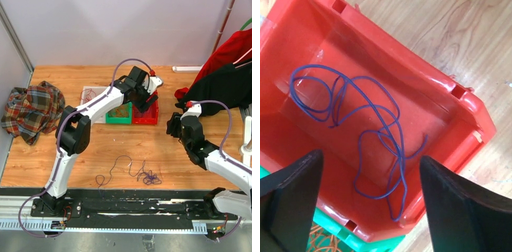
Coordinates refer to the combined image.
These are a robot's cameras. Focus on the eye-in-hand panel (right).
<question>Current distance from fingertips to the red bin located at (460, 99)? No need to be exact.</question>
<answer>Approx. 7 centimetres</answer>
